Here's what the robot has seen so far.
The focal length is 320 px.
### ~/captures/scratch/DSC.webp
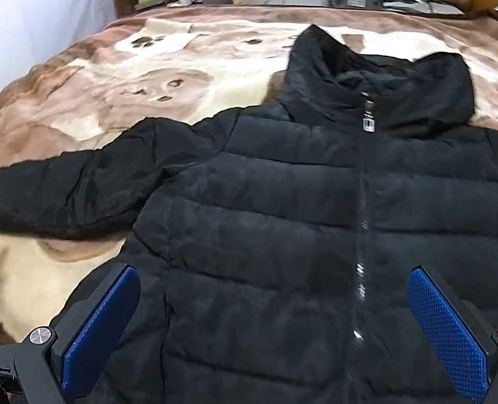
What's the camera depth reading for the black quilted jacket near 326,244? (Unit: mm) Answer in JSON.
{"answer_mm": 275}

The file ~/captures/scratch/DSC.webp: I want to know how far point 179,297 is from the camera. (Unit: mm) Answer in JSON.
{"answer_mm": 244}

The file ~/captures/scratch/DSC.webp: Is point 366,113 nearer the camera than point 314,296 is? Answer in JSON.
{"answer": false}

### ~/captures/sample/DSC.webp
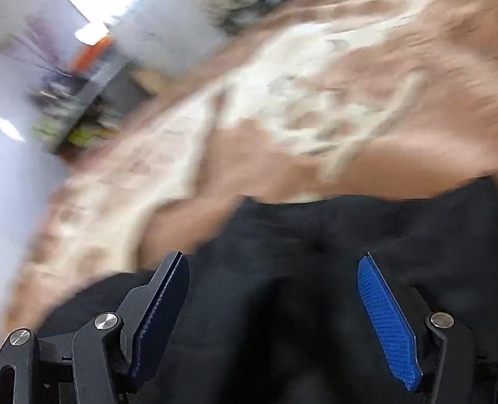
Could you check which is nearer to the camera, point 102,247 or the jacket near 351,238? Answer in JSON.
{"answer": "jacket near 351,238"}

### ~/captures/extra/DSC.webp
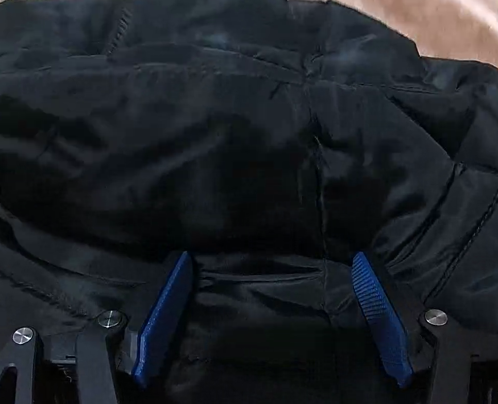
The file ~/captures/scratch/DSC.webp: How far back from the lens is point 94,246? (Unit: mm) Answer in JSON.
{"answer_mm": 337}

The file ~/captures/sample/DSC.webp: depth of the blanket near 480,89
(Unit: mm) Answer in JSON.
{"answer_mm": 220}

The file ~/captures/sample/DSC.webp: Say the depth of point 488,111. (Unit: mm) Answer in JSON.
{"answer_mm": 202}

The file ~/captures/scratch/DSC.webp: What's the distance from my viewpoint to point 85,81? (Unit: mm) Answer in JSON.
{"answer_mm": 687}

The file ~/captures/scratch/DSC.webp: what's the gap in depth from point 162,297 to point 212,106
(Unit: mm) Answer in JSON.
{"answer_mm": 273}

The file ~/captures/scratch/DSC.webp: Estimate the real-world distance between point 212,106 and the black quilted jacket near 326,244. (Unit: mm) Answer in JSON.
{"answer_mm": 340}

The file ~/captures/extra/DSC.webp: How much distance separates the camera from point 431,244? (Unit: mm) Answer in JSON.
{"answer_mm": 104}

